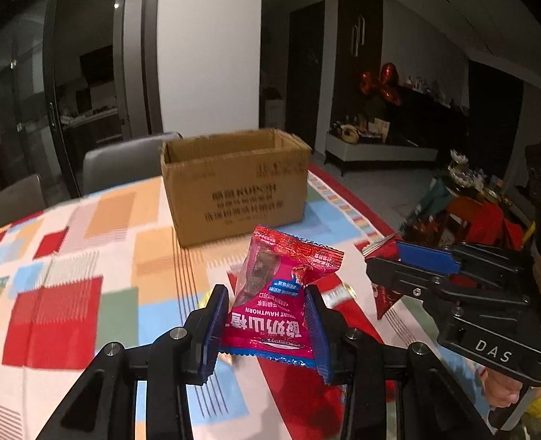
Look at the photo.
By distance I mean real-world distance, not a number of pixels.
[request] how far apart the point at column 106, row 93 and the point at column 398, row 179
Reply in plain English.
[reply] That's roughly 14.0 feet.
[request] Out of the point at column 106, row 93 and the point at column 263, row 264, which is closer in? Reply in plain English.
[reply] The point at column 263, row 264 is closer.
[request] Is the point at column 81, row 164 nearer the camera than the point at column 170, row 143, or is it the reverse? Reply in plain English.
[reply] The point at column 170, row 143 is nearer the lens.
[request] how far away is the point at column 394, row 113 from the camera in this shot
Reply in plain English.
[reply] 7.8 feet from the camera.
